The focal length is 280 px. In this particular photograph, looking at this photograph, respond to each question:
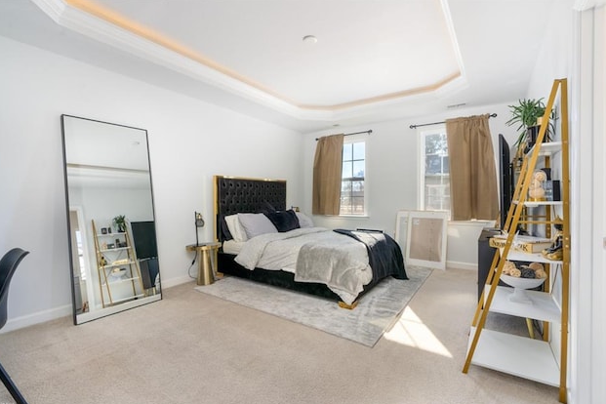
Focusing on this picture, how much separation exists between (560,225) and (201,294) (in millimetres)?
3382

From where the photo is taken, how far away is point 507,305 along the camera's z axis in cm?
184

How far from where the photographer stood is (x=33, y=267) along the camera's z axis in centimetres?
254

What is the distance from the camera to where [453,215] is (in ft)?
14.4

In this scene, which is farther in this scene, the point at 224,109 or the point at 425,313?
the point at 224,109

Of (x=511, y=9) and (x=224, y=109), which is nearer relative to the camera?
(x=511, y=9)

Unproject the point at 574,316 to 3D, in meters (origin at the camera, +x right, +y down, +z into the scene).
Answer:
(1.39, 0.59, 1.45)

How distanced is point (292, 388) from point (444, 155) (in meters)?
4.28

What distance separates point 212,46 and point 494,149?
404cm

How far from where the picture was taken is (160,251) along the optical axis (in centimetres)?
351

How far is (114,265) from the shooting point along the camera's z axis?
2912 mm

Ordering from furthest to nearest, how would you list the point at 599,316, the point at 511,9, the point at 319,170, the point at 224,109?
1. the point at 319,170
2. the point at 224,109
3. the point at 511,9
4. the point at 599,316

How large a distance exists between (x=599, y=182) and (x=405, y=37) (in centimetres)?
207

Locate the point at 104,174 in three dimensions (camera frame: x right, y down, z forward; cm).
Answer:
(-208, -29, 295)

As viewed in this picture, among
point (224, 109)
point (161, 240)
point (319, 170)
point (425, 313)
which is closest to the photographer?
point (425, 313)

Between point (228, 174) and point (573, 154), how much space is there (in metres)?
3.91

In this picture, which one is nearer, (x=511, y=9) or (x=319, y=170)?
(x=511, y=9)

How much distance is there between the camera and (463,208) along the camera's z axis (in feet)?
14.2

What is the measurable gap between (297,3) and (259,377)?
2.72m

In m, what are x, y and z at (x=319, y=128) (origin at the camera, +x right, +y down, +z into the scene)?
(0.32, -1.44, 5.55)

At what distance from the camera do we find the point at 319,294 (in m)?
3.10

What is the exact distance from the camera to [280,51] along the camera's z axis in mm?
2987

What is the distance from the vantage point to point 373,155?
5221mm
